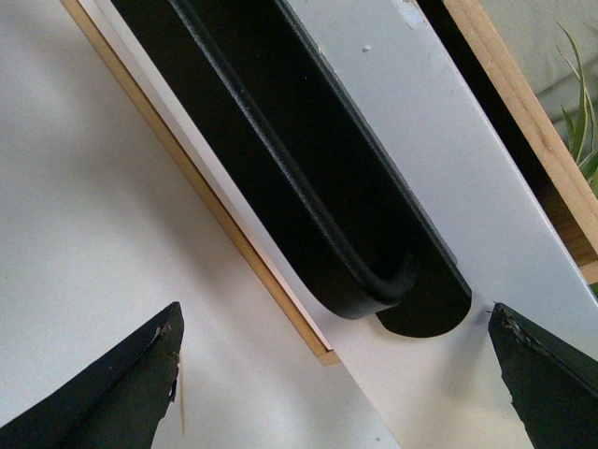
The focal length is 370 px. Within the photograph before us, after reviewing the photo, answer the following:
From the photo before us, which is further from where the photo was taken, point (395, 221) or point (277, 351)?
point (277, 351)

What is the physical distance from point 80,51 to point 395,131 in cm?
27.0

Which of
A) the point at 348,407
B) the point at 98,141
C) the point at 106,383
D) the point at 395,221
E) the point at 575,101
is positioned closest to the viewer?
the point at 106,383

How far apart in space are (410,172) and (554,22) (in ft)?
1.209

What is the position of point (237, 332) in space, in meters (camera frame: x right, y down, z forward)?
(-0.041, 0.069, 0.249)

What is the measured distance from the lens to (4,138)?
0.662ft

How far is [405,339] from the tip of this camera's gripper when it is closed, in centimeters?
3.0

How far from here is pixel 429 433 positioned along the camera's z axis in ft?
0.400

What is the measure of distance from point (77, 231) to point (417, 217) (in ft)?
0.627

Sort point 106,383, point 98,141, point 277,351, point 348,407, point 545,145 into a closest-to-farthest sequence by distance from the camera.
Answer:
point 106,383 < point 545,145 < point 98,141 < point 277,351 < point 348,407

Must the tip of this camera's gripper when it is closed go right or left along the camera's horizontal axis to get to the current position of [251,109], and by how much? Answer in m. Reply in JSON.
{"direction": "left", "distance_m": 0.018}

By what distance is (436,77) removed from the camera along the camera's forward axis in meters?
0.085

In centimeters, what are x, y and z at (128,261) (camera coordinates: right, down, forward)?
(-10.1, 1.9, 21.8)

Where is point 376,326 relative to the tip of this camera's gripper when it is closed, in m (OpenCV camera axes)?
(0.016, 0.008, 0.015)

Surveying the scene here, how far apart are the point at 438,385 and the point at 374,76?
0.092 meters

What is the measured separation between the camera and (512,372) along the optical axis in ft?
0.292

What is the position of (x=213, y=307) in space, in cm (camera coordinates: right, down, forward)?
(-5.7, 5.2, 24.5)

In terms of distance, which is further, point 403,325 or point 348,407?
point 348,407

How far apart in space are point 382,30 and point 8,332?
0.193 metres

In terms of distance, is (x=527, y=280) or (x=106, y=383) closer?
(x=106, y=383)

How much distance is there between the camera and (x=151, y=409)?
86 millimetres

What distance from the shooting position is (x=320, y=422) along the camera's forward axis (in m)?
0.266

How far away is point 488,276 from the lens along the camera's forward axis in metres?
0.097

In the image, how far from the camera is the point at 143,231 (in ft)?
0.770

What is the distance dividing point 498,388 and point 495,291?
3.2cm

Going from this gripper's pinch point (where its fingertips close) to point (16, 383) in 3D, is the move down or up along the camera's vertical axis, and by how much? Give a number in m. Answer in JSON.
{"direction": "down", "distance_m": 0.044}

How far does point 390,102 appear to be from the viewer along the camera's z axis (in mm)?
91
